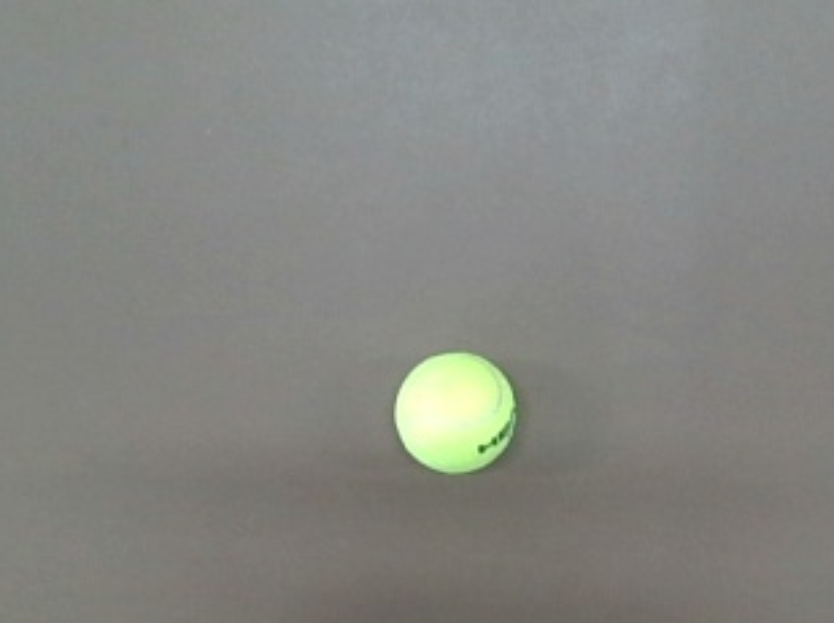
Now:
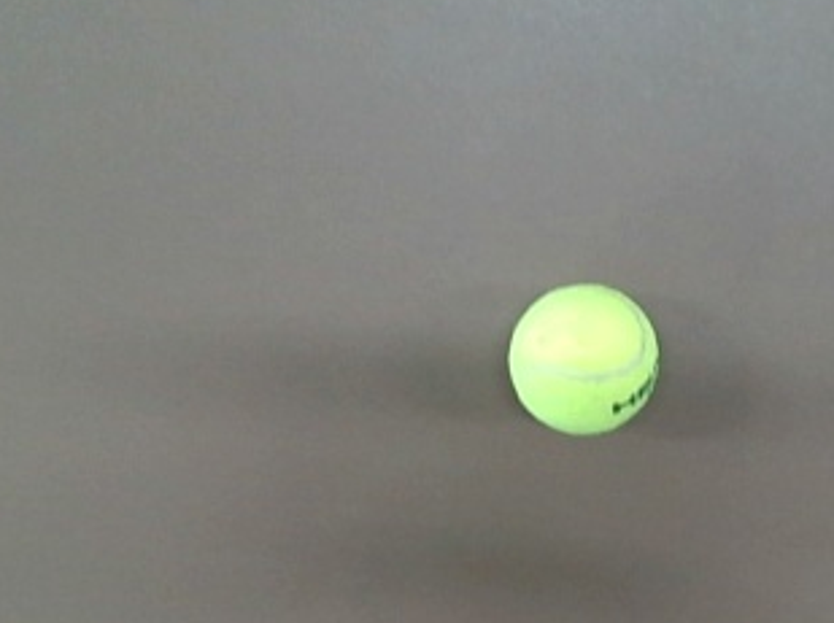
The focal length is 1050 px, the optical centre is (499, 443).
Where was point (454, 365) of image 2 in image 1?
[348, 424]
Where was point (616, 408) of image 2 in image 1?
[481, 449]
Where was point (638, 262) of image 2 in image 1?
[498, 333]
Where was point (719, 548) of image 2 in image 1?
[585, 565]
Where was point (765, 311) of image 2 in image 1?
[603, 366]
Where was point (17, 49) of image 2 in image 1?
out of view
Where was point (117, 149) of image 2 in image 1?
[68, 265]
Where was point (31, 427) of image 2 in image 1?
[1, 499]
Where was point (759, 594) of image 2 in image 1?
[623, 602]
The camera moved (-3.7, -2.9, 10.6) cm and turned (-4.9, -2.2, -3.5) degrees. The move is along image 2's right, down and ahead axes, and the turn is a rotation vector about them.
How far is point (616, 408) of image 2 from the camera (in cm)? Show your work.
In image 1: (481, 449)
Lens distortion: small
Corrected for the turn = (481, 449) rotated by (4.9, 2.2, 3.5) degrees = (524, 359)
Disparity in x = 524 − 616 = -92 px
Pixels from centre = 524 − 499 = 25 px
Depth = (focal length × move right − pixels from centre × move ahead) / disparity = (1050 × (-3.7) − 25 × 10.6) / (-92) = (-3885 − 265) / (-92) = -4150 / (-92) = 45.1 cm
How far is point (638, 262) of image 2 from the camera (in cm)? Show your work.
In image 1: (498, 333)
Lens distortion: small
Corrected for the turn = (498, 333) rotated by (4.9, 2.2, 3.5) degrees = (548, 242)
Disparity in x = 548 − 638 = -90 px
Pixels from centre = 548 − 499 = 49 px
Depth = (focal length × move right − pixels from centre × move ahead) / disparity = (1050 × (-3.7) − 49 × 10.6) / (-90) = (-3885 − 519.4) / (-90) = -4404.4 / (-90) = 48.9 cm
